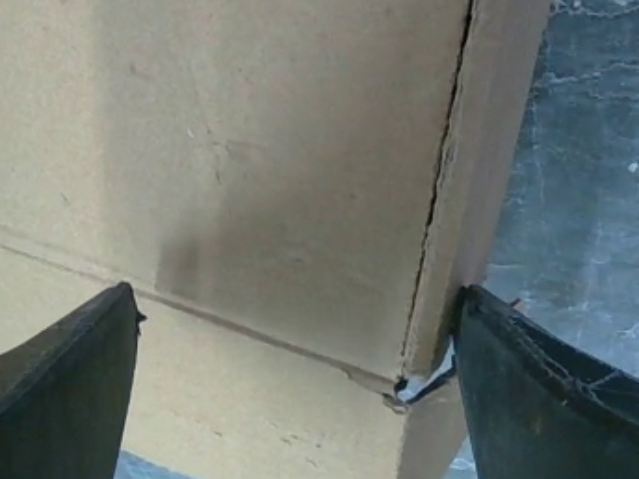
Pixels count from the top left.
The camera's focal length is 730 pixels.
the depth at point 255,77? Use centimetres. Approximately 13.2 centimetres.
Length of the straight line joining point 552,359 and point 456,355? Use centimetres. Approximately 4.5 centimetres.
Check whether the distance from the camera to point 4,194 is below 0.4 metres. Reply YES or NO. YES.
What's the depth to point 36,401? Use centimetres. Approximately 9.3 centimetres.
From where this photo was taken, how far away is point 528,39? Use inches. Approximately 5.3 inches.
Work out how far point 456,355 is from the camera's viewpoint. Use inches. Approximately 5.8 inches.
